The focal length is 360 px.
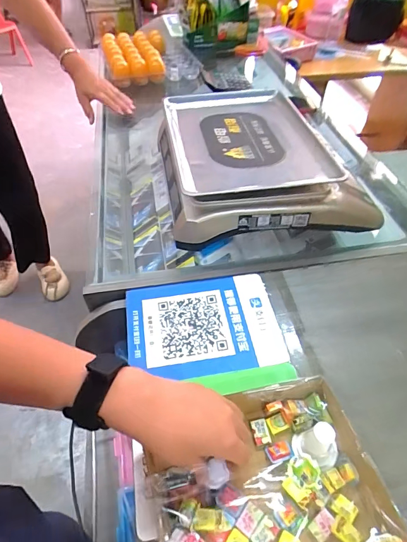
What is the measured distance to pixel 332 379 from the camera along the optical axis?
44.3 centimetres

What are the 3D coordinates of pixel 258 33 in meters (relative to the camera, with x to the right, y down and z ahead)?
(0.208, -0.905, 1.384)

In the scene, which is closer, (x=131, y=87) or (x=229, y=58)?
(x=131, y=87)

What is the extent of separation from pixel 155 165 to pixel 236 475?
3.196 feet

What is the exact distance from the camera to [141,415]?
0.29 meters

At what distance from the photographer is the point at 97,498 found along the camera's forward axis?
531mm

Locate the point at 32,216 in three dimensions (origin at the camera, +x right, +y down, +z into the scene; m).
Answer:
(-0.665, -0.213, 1.416)

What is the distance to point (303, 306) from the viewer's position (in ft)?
1.68

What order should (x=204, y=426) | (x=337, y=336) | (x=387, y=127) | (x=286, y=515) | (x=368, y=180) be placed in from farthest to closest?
(x=387, y=127)
(x=368, y=180)
(x=337, y=336)
(x=286, y=515)
(x=204, y=426)

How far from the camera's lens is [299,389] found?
1.271 feet

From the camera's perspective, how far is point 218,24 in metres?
1.21

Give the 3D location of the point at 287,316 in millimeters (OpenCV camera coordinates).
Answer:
(116, 62, 502)

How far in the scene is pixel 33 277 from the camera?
160.0 cm

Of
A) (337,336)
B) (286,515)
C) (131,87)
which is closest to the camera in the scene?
(286,515)

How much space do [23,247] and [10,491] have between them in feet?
4.43

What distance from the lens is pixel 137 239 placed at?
1.01m

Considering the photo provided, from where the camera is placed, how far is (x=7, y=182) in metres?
1.27

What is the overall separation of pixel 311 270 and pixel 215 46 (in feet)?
3.55

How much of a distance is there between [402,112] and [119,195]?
1.58 m

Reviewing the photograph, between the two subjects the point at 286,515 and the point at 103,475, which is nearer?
the point at 286,515

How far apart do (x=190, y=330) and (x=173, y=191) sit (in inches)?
9.97

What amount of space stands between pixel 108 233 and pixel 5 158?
49.3 centimetres

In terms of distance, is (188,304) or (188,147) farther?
(188,147)
